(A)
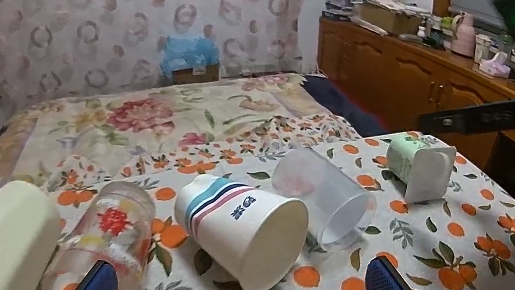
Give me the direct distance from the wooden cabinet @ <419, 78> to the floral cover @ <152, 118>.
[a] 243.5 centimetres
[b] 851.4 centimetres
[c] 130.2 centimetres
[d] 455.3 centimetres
c
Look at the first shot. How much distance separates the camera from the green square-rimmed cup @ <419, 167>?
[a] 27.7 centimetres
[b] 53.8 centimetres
a
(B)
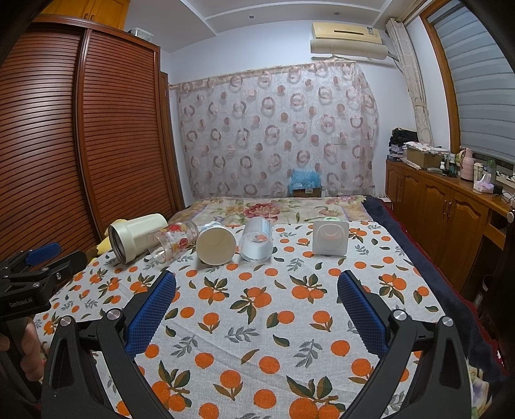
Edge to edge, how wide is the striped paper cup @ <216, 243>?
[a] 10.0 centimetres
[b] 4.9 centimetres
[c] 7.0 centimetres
c
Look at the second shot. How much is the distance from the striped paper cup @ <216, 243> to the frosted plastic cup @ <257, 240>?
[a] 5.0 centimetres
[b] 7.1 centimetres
b
